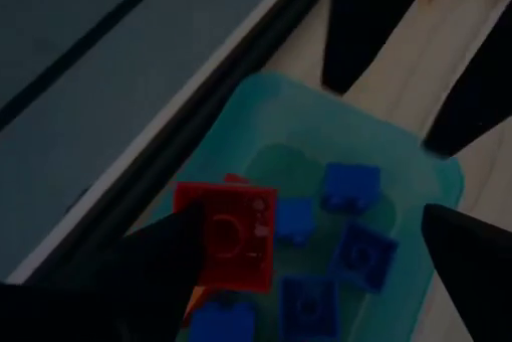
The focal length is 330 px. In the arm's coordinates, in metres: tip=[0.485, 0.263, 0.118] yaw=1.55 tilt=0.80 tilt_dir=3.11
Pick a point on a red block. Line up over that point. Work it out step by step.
Red block: pixel (239, 205)
Going straight down, the gripper lands at: (306, 265)
Offset right in the picture ~ -0.026 m
Offset up in the picture ~ 0.001 m
Picture right, in the arm's axes = (cos(yaw), sin(yaw)) = (cos(1.55), sin(1.55)) = (0.021, 1.000)
Picture up, in the arm's axes = (-sin(yaw), cos(yaw)) = (-1.000, 0.021)
Move = offset right * picture right + offset up * picture up = -0.026 * (0.021, 1.000) + 0.001 * (-1.000, 0.021) = (-0.002, -0.026) m
Goal = tip + move = (0.485, 0.263) + (-0.002, -0.026) = (0.483, 0.237) m
Length of the move = sqrt((-0.002)**2 + (-0.026)**2) = 0.026 m
Lined up before moving (within 0.02 m)? 0.026 >= 0.02, so no
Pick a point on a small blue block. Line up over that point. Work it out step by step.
Small blue block: pixel (352, 180)
Going straight down, the gripper lands at: (306, 265)
Offset right in the picture ~ 0.026 m
Offset up in the picture ~ 0.043 m
Picture right, in the arm's axes = (cos(yaw), sin(yaw)) = (cos(1.55), sin(1.55)) = (0.021, 1.000)
Picture up, in the arm's axes = (-sin(yaw), cos(yaw)) = (-1.000, 0.021)
Move = offset right * picture right + offset up * picture up = 0.026 * (0.021, 1.000) + 0.043 * (-1.000, 0.021) = (-0.042, 0.027) m
Goal = tip + move = (0.485, 0.263) + (-0.042, 0.027) = (0.443, 0.290) m
Length of the move = sqrt((-0.042)**2 + 0.027**2) = 0.050 m
Lined up before moving (within 0.02 m)? 0.050 >= 0.02, so no
